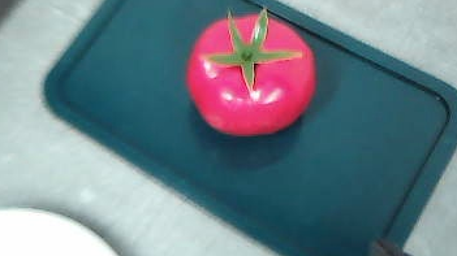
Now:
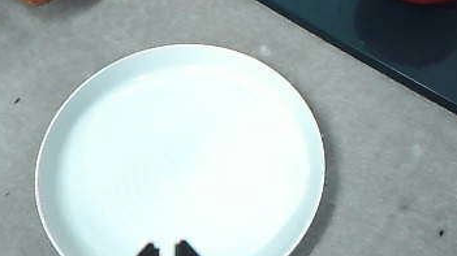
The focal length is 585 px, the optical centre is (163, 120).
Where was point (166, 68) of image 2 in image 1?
out of view
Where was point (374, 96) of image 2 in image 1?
[199, 244]
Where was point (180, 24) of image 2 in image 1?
out of view
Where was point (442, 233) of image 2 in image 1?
out of view
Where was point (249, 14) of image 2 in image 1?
[66, 150]
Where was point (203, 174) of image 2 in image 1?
out of view
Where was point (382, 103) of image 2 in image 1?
[207, 251]
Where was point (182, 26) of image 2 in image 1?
out of view
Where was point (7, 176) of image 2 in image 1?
out of view
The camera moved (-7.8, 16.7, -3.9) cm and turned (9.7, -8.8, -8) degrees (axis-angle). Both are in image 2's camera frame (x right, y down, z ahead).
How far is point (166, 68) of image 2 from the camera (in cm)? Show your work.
Match in image 1: out of view, so can't triangulate
Depth ≈ 42.5 cm
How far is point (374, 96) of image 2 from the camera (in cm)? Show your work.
Match in image 1: (199, 244)
Lens distortion: small
Corrected for the turn = (199, 244) rotated by (-9.7, 8.8, 8) degrees = (269, 367)
Shift in y = 367 − 96 = 271 px
Pixels from centre = 367 − 120 = 247 px
Depth = (focal length × move down − pixels from centre × move ahead) ÷ shift = (585 × 16.7 − 247 × (-3.9)) ÷ 271 = (9769.5 − (-963.3)) ÷ 271 = 10732.8 ÷ 271 = 39.6 cm
